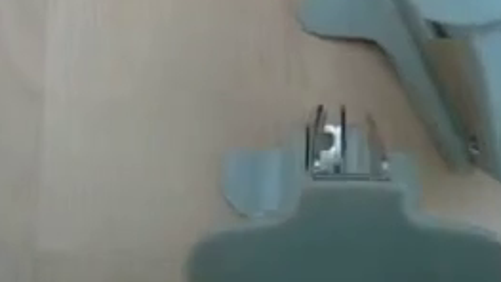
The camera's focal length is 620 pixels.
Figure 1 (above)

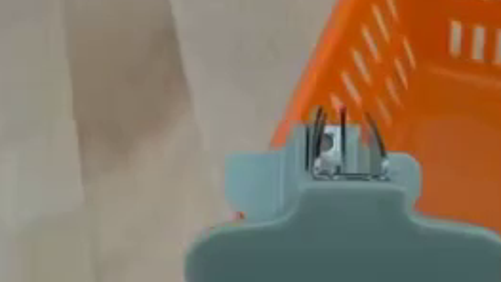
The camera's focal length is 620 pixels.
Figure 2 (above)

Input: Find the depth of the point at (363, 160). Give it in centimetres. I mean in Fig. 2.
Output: 7.8
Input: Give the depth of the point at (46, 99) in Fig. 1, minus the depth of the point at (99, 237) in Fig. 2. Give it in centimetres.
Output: -10.0
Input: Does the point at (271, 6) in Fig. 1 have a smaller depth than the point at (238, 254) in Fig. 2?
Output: no
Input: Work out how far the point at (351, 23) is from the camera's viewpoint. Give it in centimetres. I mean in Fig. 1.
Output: 12.5
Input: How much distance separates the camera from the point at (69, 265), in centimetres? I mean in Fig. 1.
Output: 11.0
